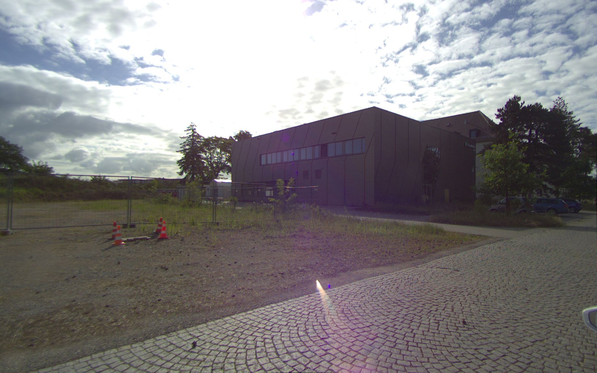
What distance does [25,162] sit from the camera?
6009cm

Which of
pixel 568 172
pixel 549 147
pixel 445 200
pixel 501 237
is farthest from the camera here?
pixel 549 147

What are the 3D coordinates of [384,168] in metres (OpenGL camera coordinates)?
(8.94, 2.10, -32.77)

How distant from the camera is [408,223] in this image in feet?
46.0

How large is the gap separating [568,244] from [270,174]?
3771cm

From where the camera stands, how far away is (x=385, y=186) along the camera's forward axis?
32950mm

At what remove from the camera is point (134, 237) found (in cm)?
898

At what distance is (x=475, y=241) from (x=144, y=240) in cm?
1000

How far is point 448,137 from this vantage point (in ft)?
142

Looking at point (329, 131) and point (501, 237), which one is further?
point (329, 131)

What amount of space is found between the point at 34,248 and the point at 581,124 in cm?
10122

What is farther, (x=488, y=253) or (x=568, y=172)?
(x=568, y=172)

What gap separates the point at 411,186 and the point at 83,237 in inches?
1333

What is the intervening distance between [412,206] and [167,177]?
17939mm

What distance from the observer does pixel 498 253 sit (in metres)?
7.64

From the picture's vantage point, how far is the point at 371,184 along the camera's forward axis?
3141cm

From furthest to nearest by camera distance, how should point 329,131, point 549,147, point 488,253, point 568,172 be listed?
point 549,147, point 568,172, point 329,131, point 488,253

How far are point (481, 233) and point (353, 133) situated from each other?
72.9ft

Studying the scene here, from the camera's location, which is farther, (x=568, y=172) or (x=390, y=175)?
(x=568, y=172)

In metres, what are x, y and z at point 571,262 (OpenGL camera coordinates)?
(5.96, -1.56, -6.74)

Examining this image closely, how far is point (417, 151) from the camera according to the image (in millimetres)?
37217

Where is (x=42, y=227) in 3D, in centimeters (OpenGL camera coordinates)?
(-942, -137, -1118)

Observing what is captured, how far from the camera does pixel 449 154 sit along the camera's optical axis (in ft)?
143
